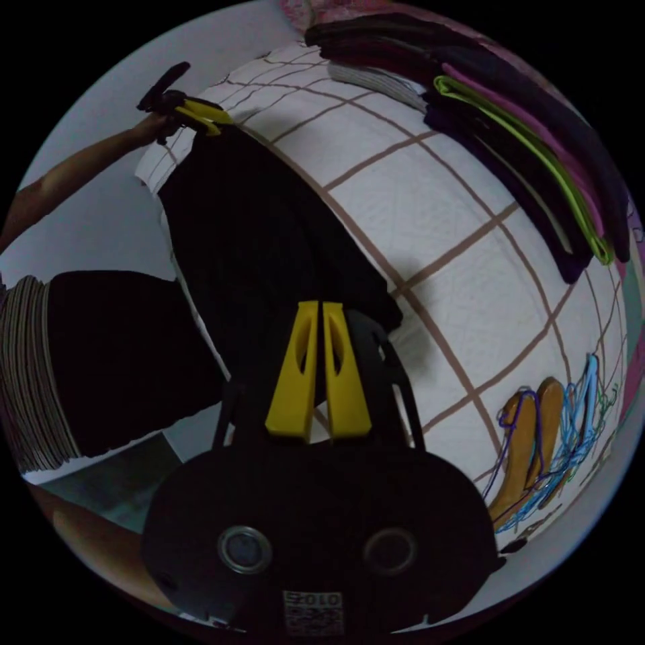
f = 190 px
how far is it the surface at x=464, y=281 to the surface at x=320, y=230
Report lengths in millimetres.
My estimate is 298 millimetres.

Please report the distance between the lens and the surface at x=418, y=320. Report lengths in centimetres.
That's 32.1 centimetres.

